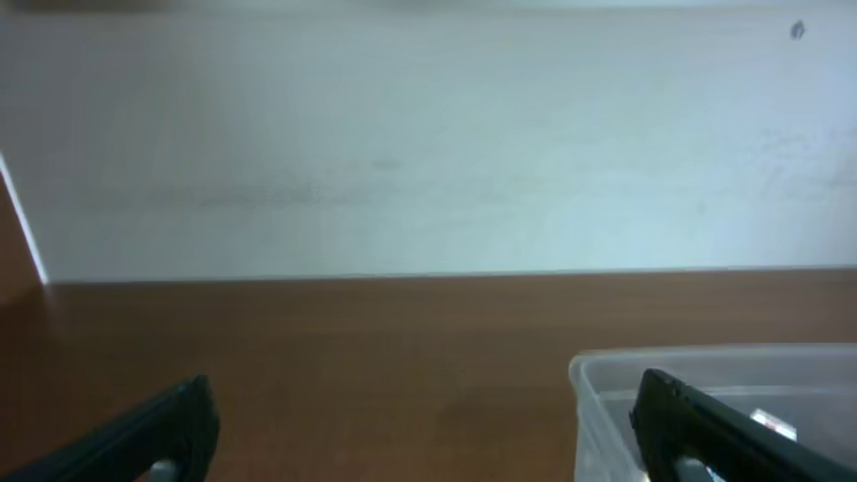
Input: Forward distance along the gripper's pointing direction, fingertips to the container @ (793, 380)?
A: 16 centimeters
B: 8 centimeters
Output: A: 16 centimeters
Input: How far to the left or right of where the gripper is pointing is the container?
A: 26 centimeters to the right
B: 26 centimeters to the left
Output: A: 26 centimeters to the right
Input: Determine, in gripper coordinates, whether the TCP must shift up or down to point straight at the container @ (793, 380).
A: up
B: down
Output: B: down
